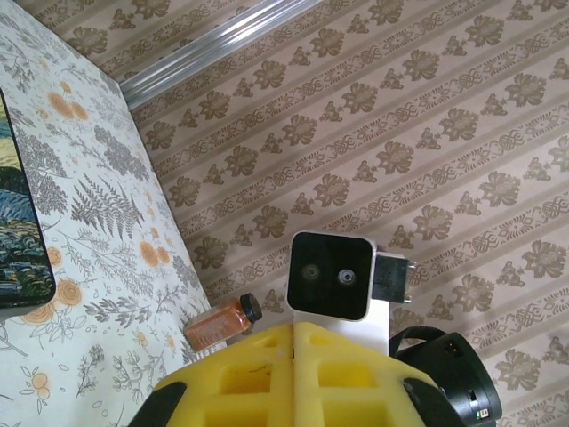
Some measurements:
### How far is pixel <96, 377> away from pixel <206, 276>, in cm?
37.6 centimetres.

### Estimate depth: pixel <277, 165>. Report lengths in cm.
70.0 centimetres.

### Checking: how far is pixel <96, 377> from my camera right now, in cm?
31.4 centimetres.

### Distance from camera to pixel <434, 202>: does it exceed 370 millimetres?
Yep.

